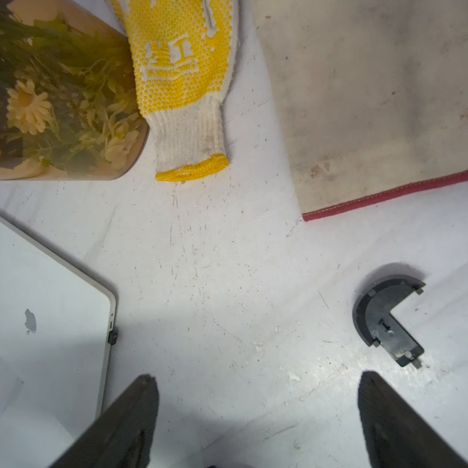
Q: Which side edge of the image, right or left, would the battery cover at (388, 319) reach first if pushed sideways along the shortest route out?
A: right
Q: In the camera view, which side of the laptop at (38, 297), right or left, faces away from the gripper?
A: left
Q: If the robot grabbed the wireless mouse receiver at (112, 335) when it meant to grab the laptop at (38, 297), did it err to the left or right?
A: right
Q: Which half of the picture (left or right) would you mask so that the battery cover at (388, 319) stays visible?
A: left
